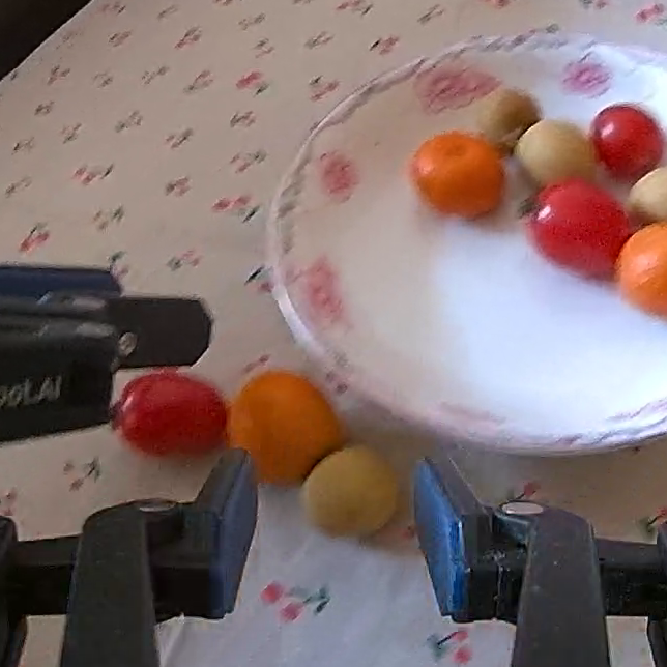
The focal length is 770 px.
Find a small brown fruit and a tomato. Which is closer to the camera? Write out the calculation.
Small brown fruit: pixel (352, 491), depth: about 20.8 cm
Tomato: pixel (171, 413), depth: about 23.4 cm
Comparison: 20.8 < 23.4
Closer to the camera: small brown fruit
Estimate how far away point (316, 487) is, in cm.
21.1
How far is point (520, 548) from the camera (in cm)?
9.7
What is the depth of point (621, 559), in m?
0.087
